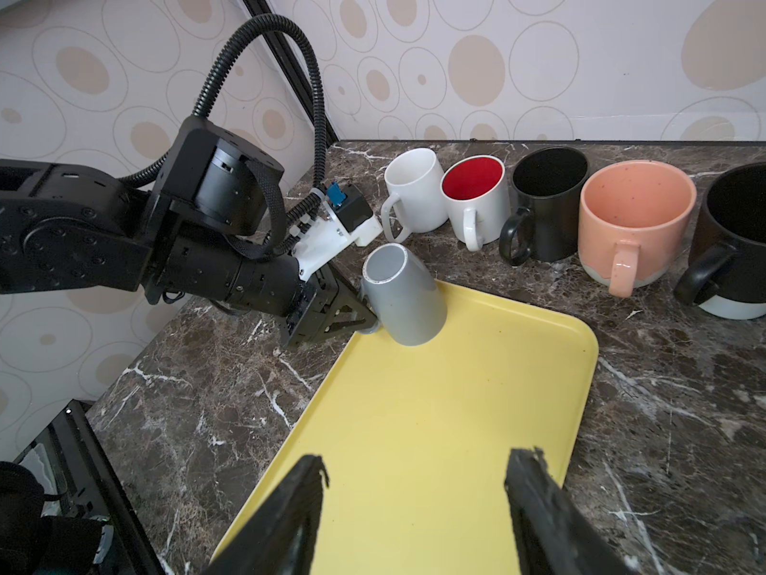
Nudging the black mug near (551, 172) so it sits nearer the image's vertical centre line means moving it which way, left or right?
left
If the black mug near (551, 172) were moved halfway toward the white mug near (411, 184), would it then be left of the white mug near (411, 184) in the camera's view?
no
